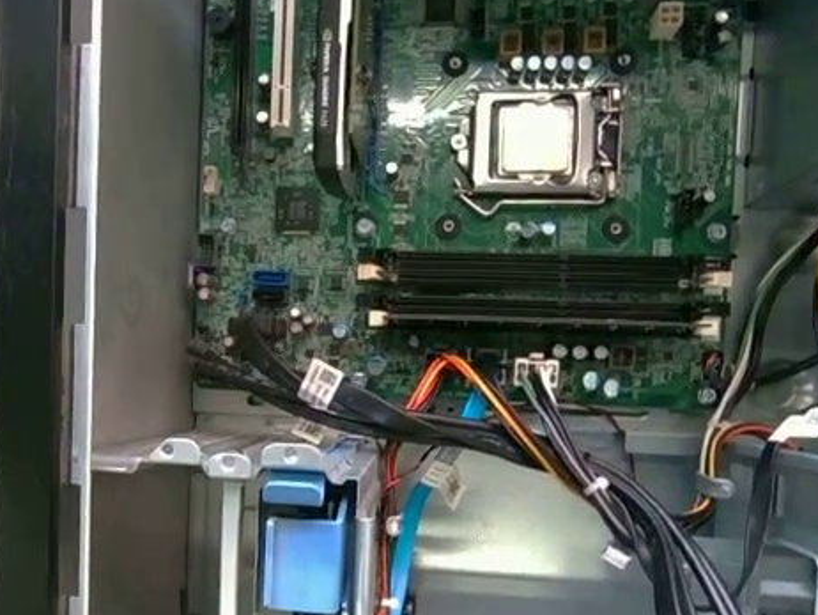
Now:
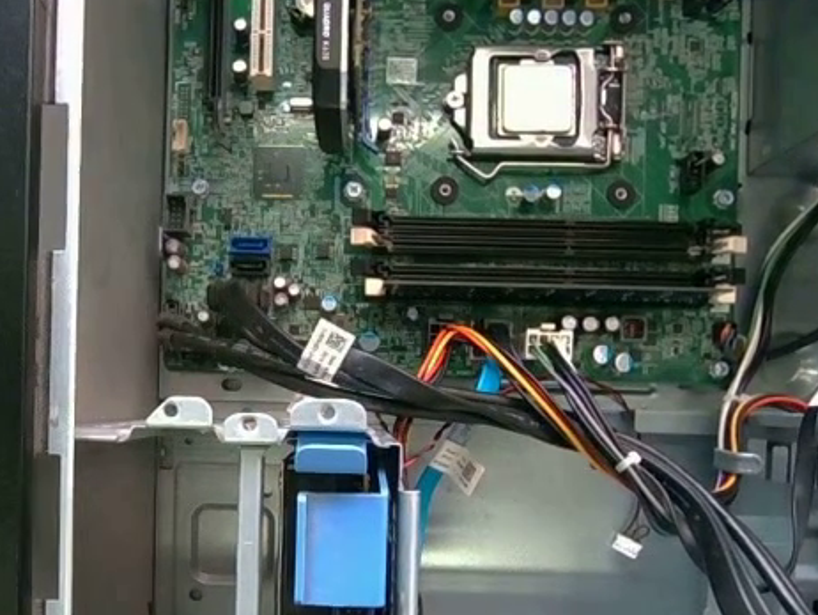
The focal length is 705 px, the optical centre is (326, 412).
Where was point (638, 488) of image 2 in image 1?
[603, 510]
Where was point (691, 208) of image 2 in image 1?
[684, 241]
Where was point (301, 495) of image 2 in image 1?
[270, 520]
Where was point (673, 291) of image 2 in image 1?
[655, 325]
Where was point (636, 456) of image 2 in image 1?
[604, 481]
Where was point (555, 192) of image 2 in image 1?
[550, 228]
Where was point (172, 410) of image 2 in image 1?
[169, 449]
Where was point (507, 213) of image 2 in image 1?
[506, 247]
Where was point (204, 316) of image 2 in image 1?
[229, 341]
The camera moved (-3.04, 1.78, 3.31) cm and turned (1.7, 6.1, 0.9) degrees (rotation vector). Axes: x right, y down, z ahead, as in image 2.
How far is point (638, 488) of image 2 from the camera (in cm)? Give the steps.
In image 1: (603, 510)
Lens distortion: small
Without the rotation = (603, 510) rotated by (-1.7, -6.1, -0.9) degrees = (522, 524)
Shift in x = 522 - 638 = -116 px
Pixels from centre = 522 - 326 = 196 px
Depth = (focal length × move right - pixels from centre × move ahead) / shift = (705 × (-3.04) - 196 × 3.31) / (-116) = (-2143.2 - 648.76) / (-116) = -2791.96 / (-116) = 24.1 cm
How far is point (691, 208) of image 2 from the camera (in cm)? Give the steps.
In image 1: (684, 241)
Lens distortion: small
Without the rotation = (684, 241) rotated by (-1.7, -6.1, -0.9) degrees = (590, 266)
Shift in x = 590 - 691 = -101 px
Pixels from centre = 590 - 326 = 264 px
Depth = (focal length × move right - pixels from centre × move ahead) / shift = (705 × (-3.04) - 264 × 3.31) / (-101) = (-2143.2 - 873.84) / (-101) = -3017.04 / (-101) = 29.9 cm
